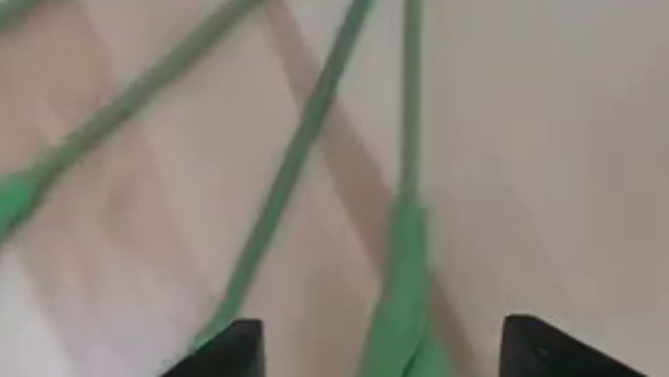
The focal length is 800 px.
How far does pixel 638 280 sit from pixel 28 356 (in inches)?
6.70

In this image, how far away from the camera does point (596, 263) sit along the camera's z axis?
0.710 feet

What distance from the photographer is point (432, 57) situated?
22.4cm

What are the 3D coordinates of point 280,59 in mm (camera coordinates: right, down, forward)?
(-15, -36, 226)

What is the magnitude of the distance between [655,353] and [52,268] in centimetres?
16.8

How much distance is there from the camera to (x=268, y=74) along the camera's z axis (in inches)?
8.87

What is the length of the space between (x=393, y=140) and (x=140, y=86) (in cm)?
7.3

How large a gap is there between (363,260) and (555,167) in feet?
0.192

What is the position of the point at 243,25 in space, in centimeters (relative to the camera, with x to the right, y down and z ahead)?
(-2.6, -4.6, 22.7)

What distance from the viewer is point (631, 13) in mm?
223

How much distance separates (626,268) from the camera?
216 mm

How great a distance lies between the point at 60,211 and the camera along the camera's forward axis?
0.224 metres

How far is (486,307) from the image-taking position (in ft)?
0.710

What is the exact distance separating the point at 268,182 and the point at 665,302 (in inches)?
4.45

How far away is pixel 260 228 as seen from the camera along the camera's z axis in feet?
0.724

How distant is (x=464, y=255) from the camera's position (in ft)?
0.715

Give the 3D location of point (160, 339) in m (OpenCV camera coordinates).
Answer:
(-0.048, 0.042, 0.219)
